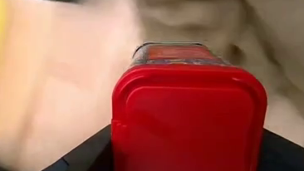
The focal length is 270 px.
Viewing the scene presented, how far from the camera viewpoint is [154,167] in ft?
0.265

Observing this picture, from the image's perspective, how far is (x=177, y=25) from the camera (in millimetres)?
171

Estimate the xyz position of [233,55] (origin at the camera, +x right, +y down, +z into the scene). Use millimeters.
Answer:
(53, -19, 177)

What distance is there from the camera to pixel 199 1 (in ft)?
0.530

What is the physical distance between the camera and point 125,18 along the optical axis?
0.227 meters

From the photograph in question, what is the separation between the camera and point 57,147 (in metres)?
0.264

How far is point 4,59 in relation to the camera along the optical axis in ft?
0.832

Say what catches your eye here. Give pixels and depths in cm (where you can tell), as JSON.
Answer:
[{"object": "beige cloth", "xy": [258, 15]}, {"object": "red cube", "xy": [187, 138], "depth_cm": 7.8}]

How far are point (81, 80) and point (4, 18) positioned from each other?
9.1 centimetres

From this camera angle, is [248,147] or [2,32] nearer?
[248,147]

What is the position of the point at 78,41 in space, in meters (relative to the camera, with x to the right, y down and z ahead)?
(-0.065, -0.038, 0.238)

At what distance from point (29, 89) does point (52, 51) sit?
0.149 feet

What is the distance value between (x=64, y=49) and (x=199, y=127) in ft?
0.634

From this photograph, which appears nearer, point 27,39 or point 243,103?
point 243,103

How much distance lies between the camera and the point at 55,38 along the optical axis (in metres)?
0.241

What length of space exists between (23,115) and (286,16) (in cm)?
24.2

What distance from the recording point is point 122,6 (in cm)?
22.5

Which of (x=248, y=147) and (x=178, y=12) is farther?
(x=178, y=12)
